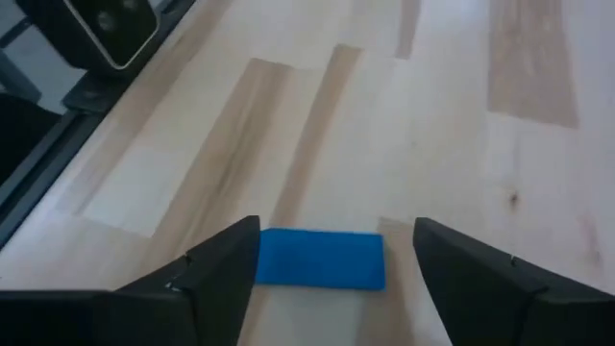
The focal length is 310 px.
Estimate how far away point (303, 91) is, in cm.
16.6
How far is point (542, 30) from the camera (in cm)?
19.4
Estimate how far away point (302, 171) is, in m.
0.14
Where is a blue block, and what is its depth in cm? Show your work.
Pixel: (333, 259)
Opposite edges: (320, 287), (323, 231)
Size in the image = √((323 − 320)² + (287 − 231)²) = 56 px
Physical size ≈ 2.1 cm
Distance = focal length × physical size ÷ size in the image = 310 × 2.1 ÷ 56 = 11.6 cm
